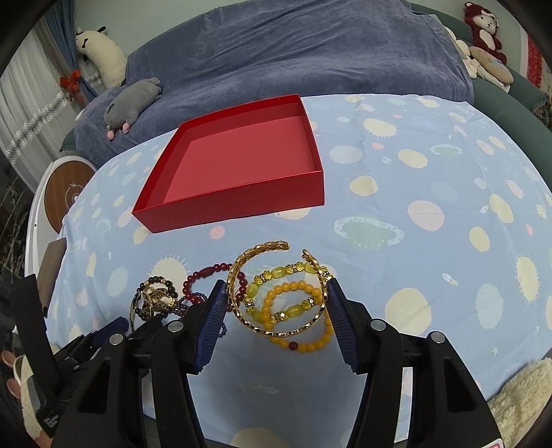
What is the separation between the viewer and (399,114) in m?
0.33

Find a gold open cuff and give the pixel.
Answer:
(262,248)

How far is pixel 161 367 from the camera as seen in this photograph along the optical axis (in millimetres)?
52

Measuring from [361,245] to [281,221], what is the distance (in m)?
0.09

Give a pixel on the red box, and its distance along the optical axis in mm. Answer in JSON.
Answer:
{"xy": [241, 203], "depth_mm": 230}

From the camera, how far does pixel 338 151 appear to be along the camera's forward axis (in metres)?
0.29

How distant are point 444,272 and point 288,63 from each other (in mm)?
1075

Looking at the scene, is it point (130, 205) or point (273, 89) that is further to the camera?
point (273, 89)

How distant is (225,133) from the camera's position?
38.6 centimetres

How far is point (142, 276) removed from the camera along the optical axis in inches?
9.21

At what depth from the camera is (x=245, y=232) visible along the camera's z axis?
23.8 cm

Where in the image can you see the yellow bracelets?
[286,272]

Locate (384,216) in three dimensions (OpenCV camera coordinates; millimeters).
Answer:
(117, -17, 211)

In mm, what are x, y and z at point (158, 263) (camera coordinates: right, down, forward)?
(-150, 39, 240)

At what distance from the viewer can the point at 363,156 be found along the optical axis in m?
0.27

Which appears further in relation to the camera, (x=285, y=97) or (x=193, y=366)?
(x=285, y=97)

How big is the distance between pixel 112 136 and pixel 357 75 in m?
1.30

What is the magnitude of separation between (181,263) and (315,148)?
20.4 cm

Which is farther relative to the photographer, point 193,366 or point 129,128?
point 129,128

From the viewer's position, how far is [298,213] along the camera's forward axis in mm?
237

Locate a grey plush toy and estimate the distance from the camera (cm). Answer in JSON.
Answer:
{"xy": [135, 100], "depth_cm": 84.0}

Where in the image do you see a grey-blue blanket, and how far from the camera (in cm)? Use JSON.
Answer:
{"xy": [310, 62], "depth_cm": 77.2}
